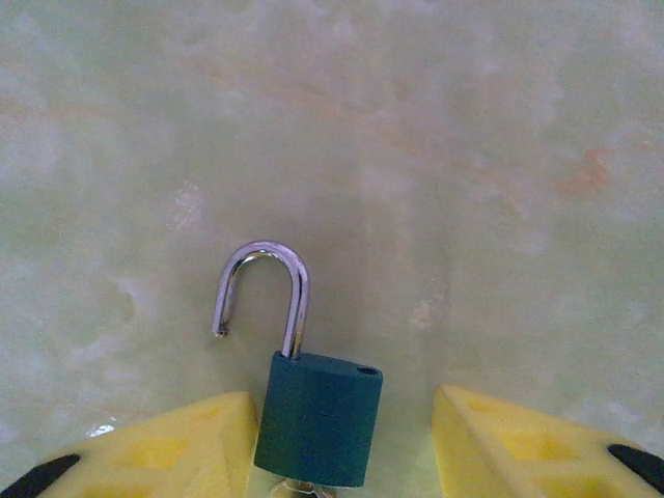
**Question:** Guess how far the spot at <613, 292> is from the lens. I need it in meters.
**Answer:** 0.10 m

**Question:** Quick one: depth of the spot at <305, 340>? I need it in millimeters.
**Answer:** 95 mm

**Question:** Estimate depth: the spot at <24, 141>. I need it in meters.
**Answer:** 0.09 m

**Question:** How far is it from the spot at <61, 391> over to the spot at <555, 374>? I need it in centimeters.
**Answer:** 12 cm

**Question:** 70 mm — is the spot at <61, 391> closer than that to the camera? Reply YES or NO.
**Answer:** NO

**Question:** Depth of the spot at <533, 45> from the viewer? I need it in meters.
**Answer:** 0.10 m

